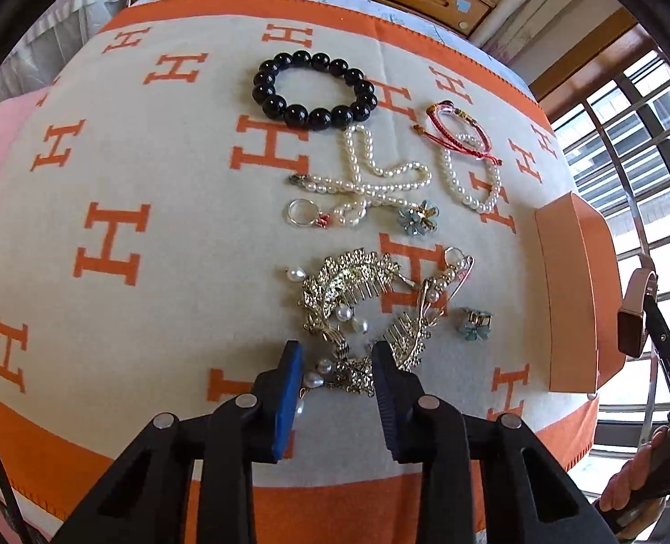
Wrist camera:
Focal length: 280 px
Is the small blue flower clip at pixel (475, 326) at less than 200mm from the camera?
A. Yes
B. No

A. Yes

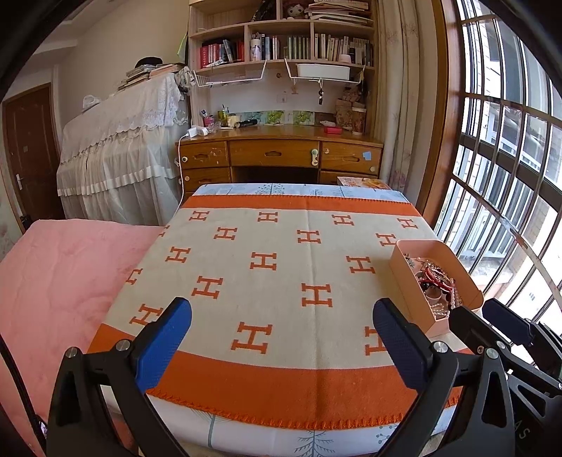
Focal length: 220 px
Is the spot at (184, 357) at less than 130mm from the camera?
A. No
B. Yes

A. No

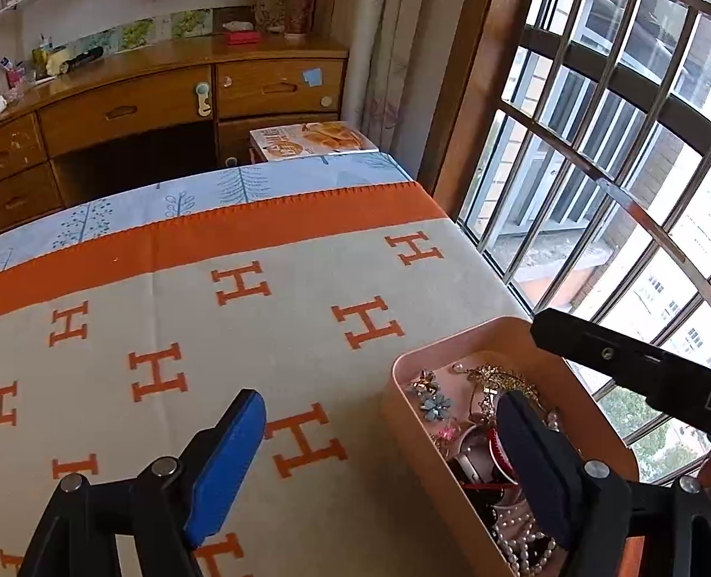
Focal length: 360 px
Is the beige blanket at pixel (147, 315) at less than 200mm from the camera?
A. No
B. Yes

A. No

